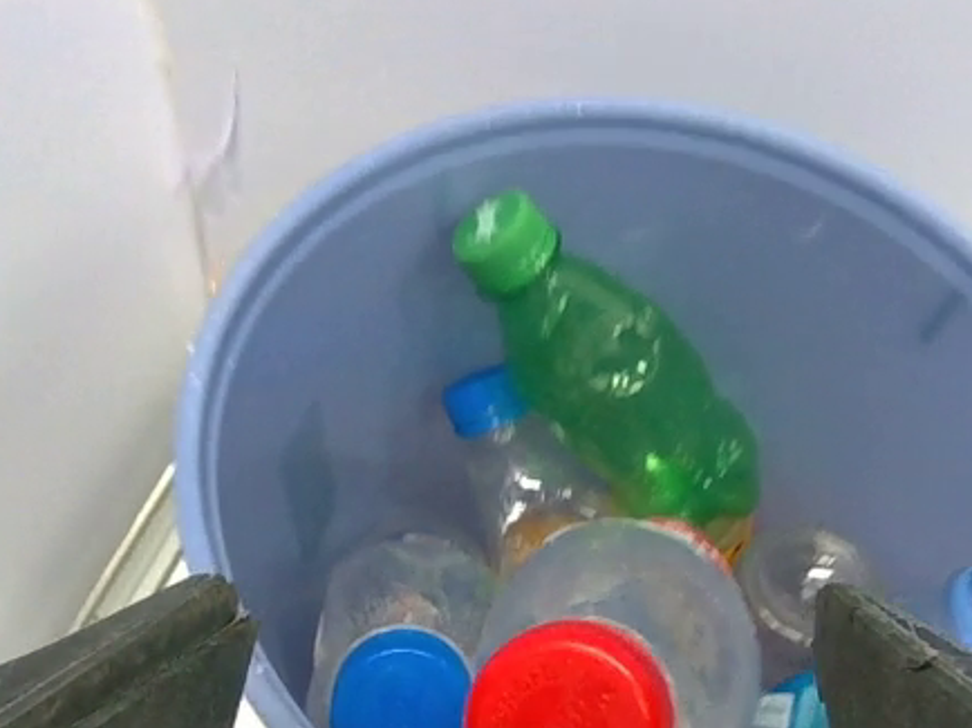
Relative to the red cap near (572, 702), does the green bottle near (605, 364) belong to the background or the foreground of the shot? the background
Suppose scene points in front of the lens get negative z values. Which object's z is the maximum of the two, the red cap near (572, 702) or the green bottle near (605, 364)? the red cap
